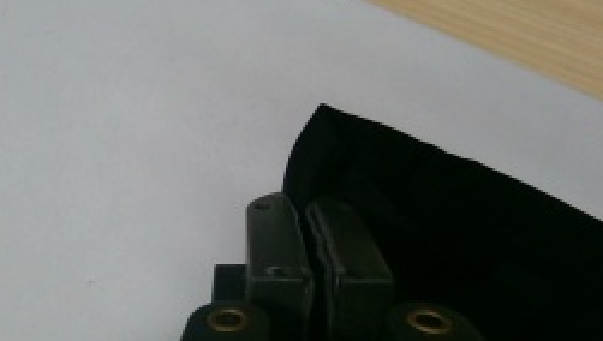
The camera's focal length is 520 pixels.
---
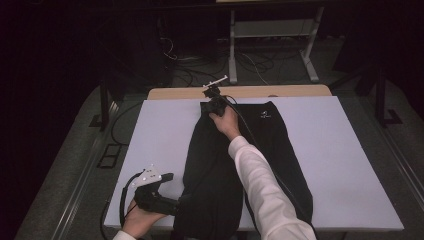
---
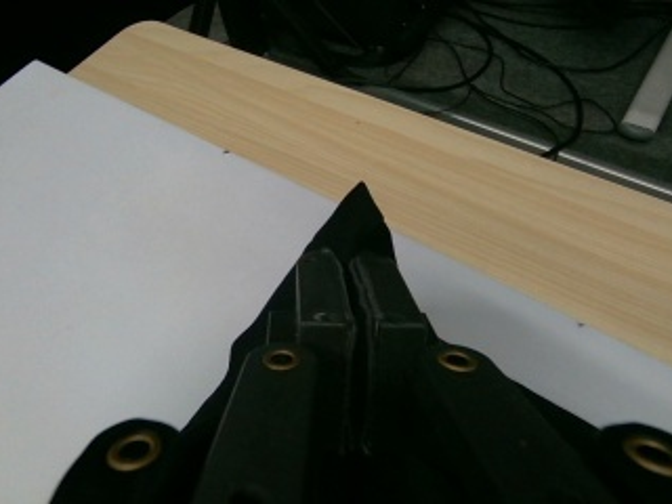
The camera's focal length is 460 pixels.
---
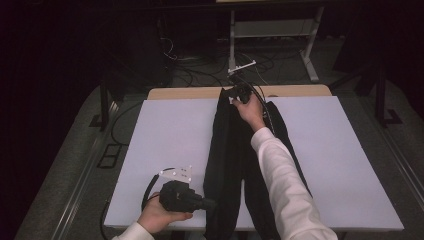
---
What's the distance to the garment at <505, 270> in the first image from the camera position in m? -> 0.116 meters.
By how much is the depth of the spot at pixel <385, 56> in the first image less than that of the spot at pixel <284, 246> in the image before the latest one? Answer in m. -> 0.055 meters.
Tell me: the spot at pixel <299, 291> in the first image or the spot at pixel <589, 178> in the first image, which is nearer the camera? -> The spot at pixel <299, 291> in the first image.
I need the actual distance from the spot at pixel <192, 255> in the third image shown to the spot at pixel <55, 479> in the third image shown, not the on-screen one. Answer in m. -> 0.114 meters.
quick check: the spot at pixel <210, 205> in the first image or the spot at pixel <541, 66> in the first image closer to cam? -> The spot at pixel <210, 205> in the first image.
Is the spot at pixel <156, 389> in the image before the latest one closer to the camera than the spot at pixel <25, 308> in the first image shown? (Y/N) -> N.
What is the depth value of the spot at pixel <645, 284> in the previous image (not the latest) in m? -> 0.227 meters.
